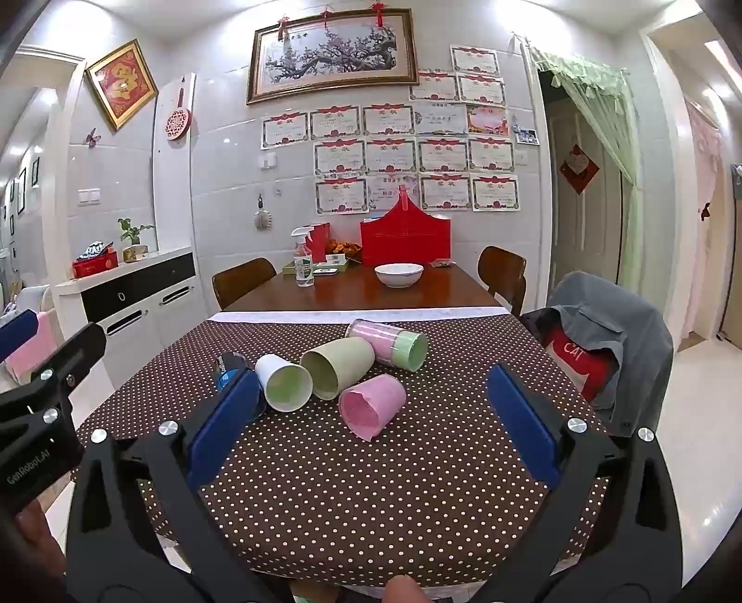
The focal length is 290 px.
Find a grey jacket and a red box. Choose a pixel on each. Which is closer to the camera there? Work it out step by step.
Grey jacket: at (598, 315), depth ≈ 57.5 cm
Red box: at (406, 235), depth ≈ 128.4 cm
Comparison: 57.5 < 128.4
Closer to the camera: grey jacket
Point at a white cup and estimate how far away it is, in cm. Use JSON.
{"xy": [287, 384], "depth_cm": 38.9}
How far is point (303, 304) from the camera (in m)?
0.85
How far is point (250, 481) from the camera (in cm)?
24.7
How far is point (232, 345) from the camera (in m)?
0.58
